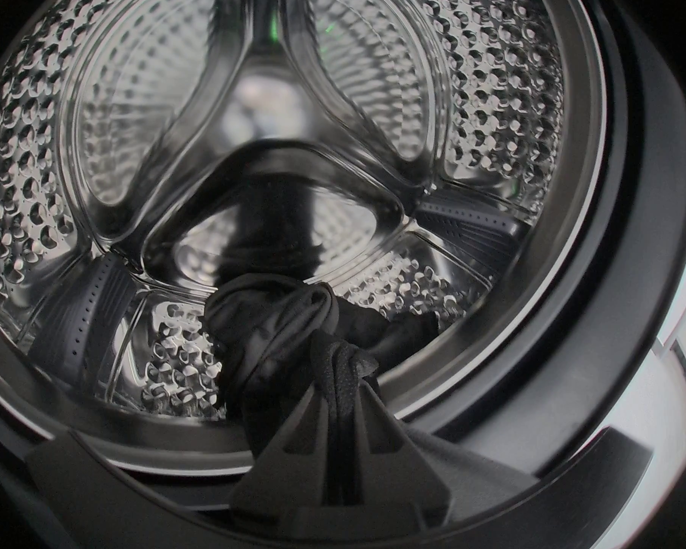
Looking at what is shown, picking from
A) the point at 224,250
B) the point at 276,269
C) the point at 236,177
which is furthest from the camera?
the point at 276,269

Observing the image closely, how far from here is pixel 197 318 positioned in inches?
8.46

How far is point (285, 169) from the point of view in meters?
0.19

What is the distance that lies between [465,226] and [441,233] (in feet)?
0.15

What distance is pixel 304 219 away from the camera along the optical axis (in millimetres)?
244

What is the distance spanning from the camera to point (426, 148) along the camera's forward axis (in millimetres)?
256

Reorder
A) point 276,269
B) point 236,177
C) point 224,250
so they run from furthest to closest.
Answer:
point 276,269 > point 224,250 > point 236,177

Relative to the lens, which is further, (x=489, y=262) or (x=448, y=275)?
(x=448, y=275)

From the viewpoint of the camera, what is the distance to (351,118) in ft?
0.61

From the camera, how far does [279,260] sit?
272mm

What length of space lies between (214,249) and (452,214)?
0.983 feet

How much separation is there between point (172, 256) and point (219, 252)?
2.46 inches

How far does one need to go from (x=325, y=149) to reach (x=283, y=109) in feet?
0.20

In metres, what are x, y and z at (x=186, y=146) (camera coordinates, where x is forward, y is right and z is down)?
(0.133, -0.148, -0.123)

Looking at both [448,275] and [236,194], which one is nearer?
[236,194]

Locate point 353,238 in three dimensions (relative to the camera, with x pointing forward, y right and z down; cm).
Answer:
(29.5, 1.6, -5.5)

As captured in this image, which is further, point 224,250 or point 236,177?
point 224,250

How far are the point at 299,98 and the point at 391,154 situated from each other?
0.14 meters

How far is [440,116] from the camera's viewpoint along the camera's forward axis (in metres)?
0.22

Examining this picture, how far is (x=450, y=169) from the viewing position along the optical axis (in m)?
0.26

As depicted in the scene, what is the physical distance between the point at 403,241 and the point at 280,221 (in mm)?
195

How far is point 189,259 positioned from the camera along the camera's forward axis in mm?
210

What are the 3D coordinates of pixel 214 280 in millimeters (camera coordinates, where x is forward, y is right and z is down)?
(255, -188, 9)
